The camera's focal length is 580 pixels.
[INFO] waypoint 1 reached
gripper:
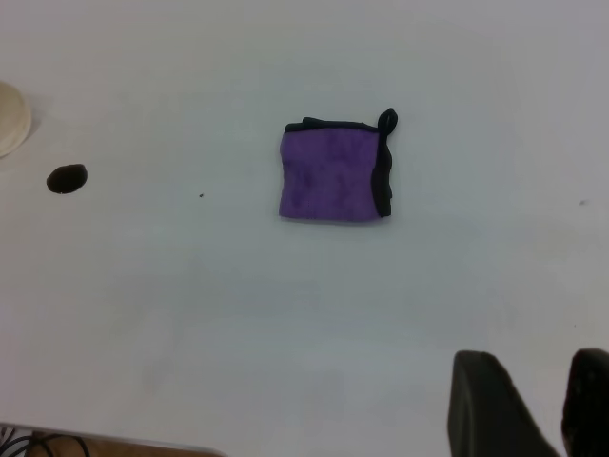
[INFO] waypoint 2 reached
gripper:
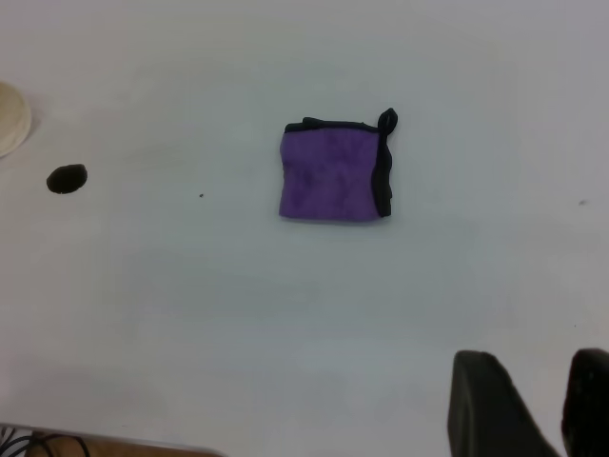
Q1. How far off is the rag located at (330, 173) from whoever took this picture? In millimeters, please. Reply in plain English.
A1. It's 583mm away.

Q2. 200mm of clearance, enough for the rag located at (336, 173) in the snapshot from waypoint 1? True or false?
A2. true

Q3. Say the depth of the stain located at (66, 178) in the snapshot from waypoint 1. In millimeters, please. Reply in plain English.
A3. I'd say 623mm.

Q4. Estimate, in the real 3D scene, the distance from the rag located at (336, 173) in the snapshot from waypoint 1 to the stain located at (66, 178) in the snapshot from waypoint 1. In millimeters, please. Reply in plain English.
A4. approx 289mm

